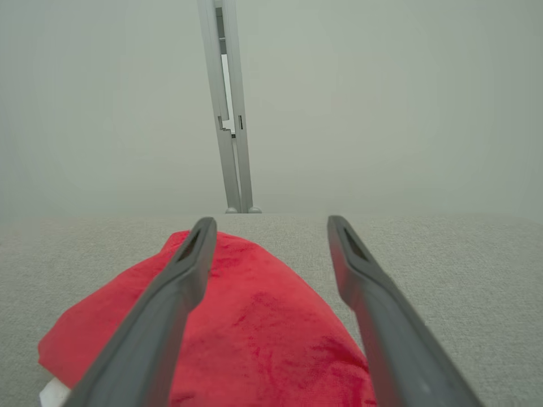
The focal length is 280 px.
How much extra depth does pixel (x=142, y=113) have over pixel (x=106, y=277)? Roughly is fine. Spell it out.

Fifteen inches

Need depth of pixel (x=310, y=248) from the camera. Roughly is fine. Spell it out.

Fifteen inches

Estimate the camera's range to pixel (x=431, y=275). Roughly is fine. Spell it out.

Thirteen inches

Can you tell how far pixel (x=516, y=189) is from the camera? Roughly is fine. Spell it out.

Twenty-eight inches

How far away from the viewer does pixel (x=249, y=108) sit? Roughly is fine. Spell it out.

Twenty-seven inches

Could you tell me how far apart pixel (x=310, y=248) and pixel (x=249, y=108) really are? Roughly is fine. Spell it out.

Eighteen inches

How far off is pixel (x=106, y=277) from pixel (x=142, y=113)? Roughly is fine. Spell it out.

Twenty-one inches

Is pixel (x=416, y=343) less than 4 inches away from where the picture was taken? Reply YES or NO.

YES

